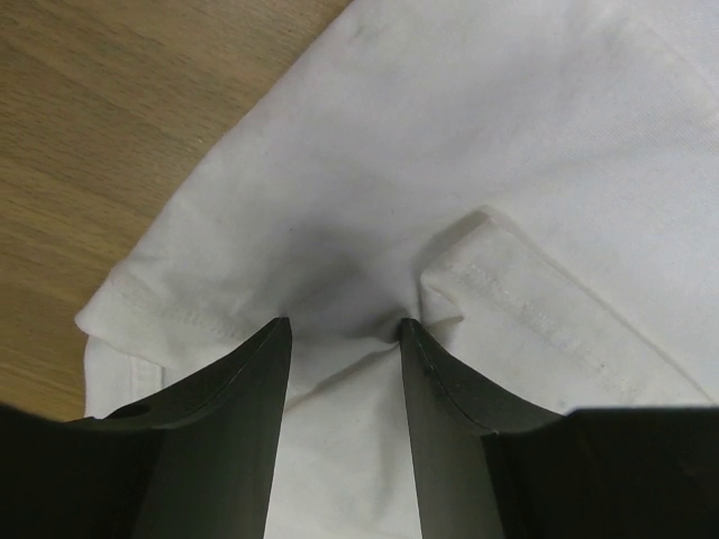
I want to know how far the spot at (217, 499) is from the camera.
roughly 7 cm
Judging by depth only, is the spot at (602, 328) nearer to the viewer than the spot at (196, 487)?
nope
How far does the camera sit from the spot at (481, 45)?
roughly 11 cm
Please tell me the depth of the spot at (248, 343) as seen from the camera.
roughly 12 cm
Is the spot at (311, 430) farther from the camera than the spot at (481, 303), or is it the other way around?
the spot at (311, 430)
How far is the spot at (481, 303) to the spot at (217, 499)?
roughly 10 cm
